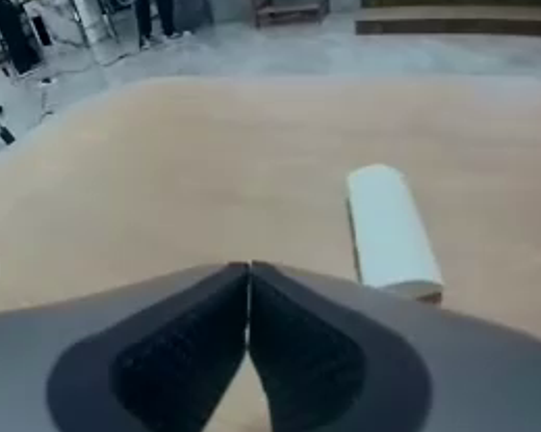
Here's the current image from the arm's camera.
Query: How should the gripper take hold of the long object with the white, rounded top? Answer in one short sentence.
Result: Open the fingers and grip it across its narrow width, near the middle.
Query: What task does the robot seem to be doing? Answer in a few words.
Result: Possibly approaching a white-topped object to pick up
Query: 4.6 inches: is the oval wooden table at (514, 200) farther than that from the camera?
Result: Yes.
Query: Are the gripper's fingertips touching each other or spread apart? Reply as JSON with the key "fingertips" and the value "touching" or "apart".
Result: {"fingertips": "touching"}
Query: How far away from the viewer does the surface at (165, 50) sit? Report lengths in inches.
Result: 87.4 inches.
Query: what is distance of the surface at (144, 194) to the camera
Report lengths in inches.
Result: 12.8 inches.
